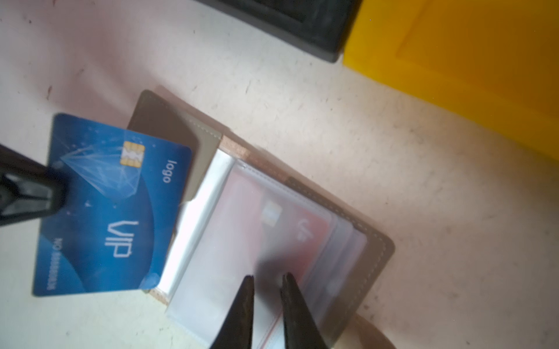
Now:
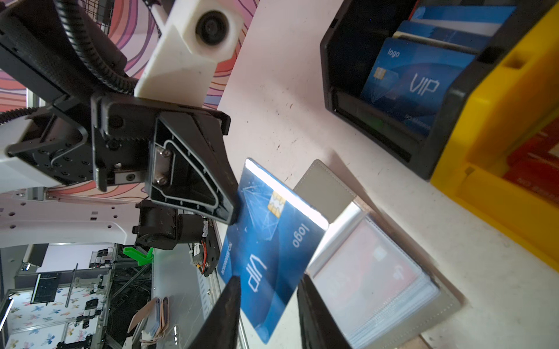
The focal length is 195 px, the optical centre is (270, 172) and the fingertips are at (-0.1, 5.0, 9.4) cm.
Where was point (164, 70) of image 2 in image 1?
out of view
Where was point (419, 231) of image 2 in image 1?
[323, 162]
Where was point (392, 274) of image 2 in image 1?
[296, 237]
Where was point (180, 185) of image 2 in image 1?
out of view
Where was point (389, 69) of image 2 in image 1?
out of view
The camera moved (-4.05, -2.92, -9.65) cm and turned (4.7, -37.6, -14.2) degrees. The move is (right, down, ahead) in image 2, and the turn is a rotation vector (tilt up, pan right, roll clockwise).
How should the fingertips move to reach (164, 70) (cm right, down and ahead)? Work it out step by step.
Same point in image 1: out of view, so can't triangulate
Estimated depth ≈ 13.3 cm
Right of the camera ≈ -7.2 cm
Down from the camera ≈ -6.6 cm
From the fingertips = (right, down, depth) - fingertips = (-7.2, -6.6, 13.3) - (-0.1, 5.0, 9.4) = (-7.1, -11.6, 3.9) cm
Would closing now pinch that exact spot? no
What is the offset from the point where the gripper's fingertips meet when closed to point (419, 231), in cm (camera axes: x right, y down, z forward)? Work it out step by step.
Same point in image 1: (323, 162)
Lens distortion: small
Corrected for the turn = (323, 162) rotated by (-4.7, 37.6, 14.2) degrees = (525, 222)
Shift in x = 525 - 419 = 106 px
Pixels from centre = 525 - 270 = 255 px
Depth = (focal length · move right - pixels from centre · move ahead) / shift = (195 · (-4.05) - 255 · (-9.65)) / 106 = (-789.75 - (-2460.75)) / 106 = 1671 / 106 = 15.8 cm
Right of the camera ≈ 12.2 cm
Down from the camera ≈ 4.4 cm
From the fingertips = (right, down, depth) - fingertips = (12.2, 4.4, 15.8) - (-0.1, 5.0, 9.4) = (12.3, -0.6, 6.4) cm
Would closing now pinch that exact spot? no
